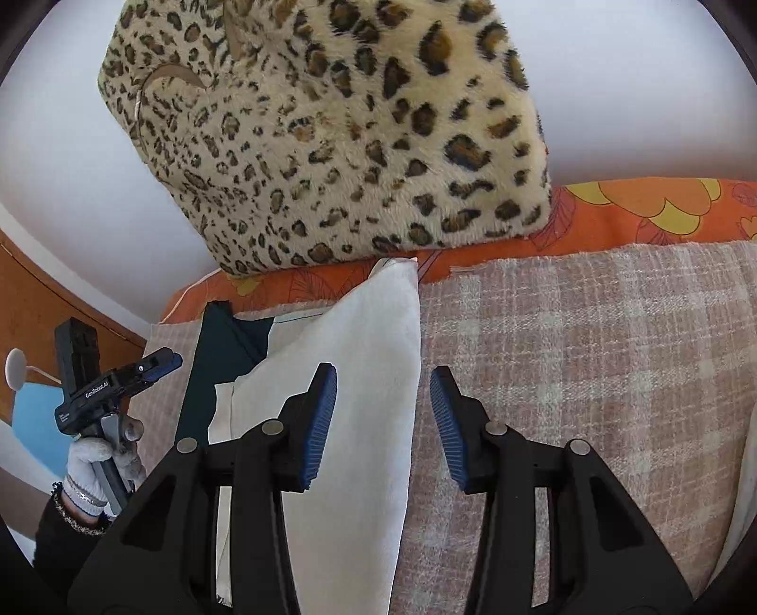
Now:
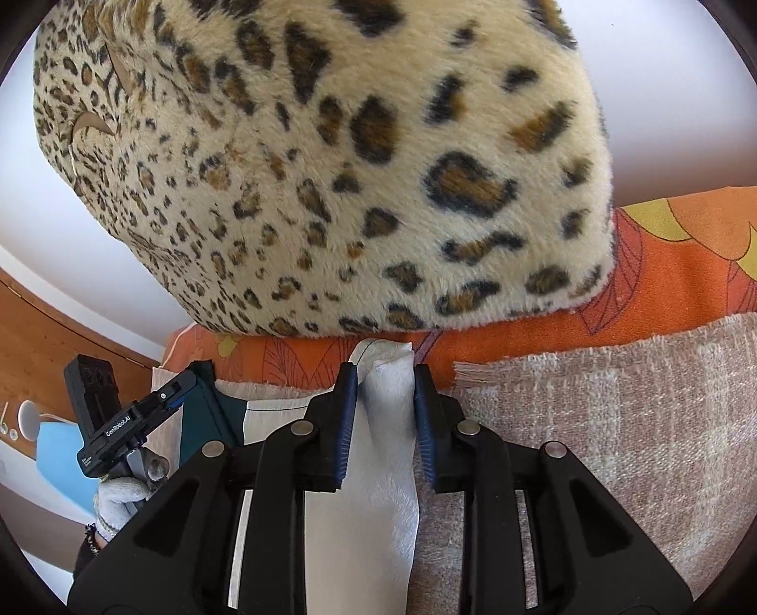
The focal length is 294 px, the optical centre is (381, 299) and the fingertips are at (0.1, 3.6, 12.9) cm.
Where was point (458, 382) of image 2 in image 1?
[452, 274]
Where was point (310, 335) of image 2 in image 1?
[342, 257]
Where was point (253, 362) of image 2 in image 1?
[278, 292]
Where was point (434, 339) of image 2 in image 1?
[436, 255]
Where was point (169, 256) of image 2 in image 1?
[222, 195]
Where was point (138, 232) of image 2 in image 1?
[197, 172]
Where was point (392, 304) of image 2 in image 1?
[414, 223]
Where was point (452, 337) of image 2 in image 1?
[449, 253]
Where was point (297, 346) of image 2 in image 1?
[324, 273]
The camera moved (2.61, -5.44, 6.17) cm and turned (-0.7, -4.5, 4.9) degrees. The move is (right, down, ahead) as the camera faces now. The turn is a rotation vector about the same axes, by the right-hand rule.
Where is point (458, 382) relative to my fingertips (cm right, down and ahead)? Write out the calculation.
Match in image 1: (452, 274)
Lens distortion: small
With the camera's turn undone = (452, 274) rotated by (0.7, 4.5, -4.9) degrees = (474, 263)
Shift in y = 263 - 382 = -119 px
Pixels from centre = 263 - 299 = -36 px
Depth = (focal length * move down - pixels from centre * move ahead) / shift = (294 * (-5.44) - (-36) * 6.17) / (-119) = (-1599.36 - (-222.12)) / (-119) = -1377.24 / (-119) = 11.6 cm
Right of the camera ~ 3.2 cm
Down from the camera ~ 3.4 cm
From the fingertips = (right, down, depth) - fingertips = (3.2, 3.4, 11.6) - (0.1, 3.6, 12.9) = (3.1, -0.2, -1.3) cm
Between the fingers? maybe
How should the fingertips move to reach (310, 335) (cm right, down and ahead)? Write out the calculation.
Match in image 1: (342, 257)
Lens distortion: small
With the camera's turn undone = (342, 257) rotated by (0.7, 4.5, -4.9) degrees = (362, 256)
Shift in y = 256 - 335 = -79 px
Pixels from centre = 256 - 299 = -43 px
Depth = (focal length * move down - pixels from centre * move ahead) / shift = (294 * (-5.44) - (-43) * 6.17) / (-79) = (-1599.36 - (-265.31)) / (-79) = -1334.05 / (-79) = 16.9 cm
Right of the camera = (x - centre x) * depth / focal length = (310 - 381) * 16.9 / 294 = -4.1 cm
Down from the camera = (y - centre y) * depth / focal length = (335 - 299) * 16.9 / 294 = 2.1 cm
From the fingertips = (right, down, depth) - fingertips = (-4.1, 2.1, 16.9) - (0.1, 3.6, 12.9) = (-4.2, -1.5, 4.0) cm
Between the fingers? no
